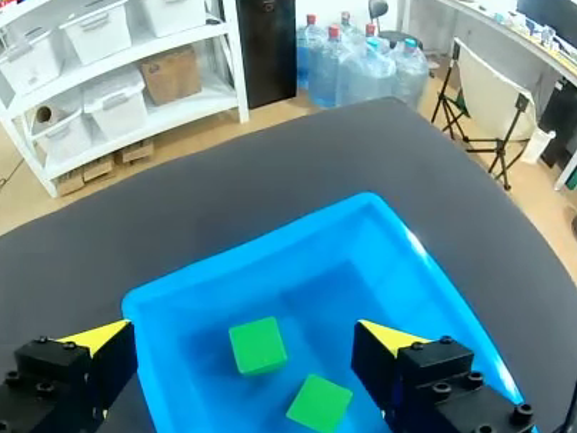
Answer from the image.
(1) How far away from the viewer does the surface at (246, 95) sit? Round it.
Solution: 152 centimetres, roughly.
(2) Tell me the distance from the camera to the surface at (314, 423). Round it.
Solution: The depth is 14 centimetres.
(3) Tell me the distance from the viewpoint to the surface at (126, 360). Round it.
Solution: Approximately 9 centimetres.
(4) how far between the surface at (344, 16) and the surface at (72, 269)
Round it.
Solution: Roughly 189 centimetres.
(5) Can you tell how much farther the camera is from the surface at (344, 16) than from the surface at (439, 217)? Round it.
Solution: The surface at (344, 16) is 125 centimetres farther back.
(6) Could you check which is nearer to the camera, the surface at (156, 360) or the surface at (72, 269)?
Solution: The nearer one is the surface at (156, 360).
